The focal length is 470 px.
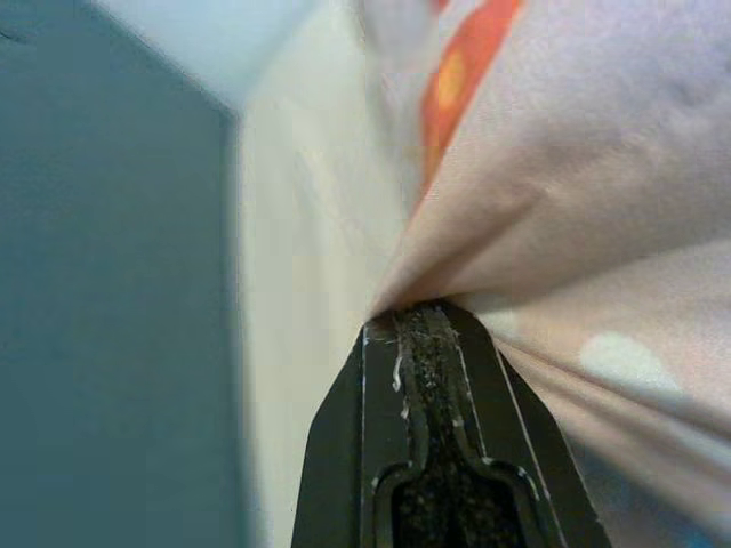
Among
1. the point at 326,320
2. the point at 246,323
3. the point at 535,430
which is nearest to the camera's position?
the point at 535,430

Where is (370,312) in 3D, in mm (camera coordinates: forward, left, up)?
(83, 0, -6)

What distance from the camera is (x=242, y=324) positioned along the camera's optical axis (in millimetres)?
421

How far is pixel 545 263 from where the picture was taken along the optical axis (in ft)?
0.242

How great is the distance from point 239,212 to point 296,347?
24.7 centimetres

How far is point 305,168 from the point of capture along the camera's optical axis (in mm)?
498

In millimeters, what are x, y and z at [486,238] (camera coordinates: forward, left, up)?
(75, -19, 6)

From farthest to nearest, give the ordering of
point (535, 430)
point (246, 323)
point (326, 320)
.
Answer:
1. point (246, 323)
2. point (326, 320)
3. point (535, 430)

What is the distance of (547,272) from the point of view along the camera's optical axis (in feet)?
0.246

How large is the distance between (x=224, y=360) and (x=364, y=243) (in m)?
0.150

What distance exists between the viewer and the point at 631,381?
67mm

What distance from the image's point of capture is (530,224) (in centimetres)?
7.2

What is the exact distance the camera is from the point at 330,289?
363mm

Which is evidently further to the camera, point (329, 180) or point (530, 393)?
point (329, 180)

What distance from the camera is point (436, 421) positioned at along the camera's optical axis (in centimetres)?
6.4

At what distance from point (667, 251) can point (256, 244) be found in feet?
1.469

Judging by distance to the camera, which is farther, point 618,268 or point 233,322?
point 233,322

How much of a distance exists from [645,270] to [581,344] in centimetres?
1.5

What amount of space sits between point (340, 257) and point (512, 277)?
30.2cm

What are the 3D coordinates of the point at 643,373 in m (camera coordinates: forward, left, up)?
(0.066, -0.039, -0.014)

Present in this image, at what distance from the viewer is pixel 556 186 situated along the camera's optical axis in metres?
0.068

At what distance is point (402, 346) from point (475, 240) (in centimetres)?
2.1
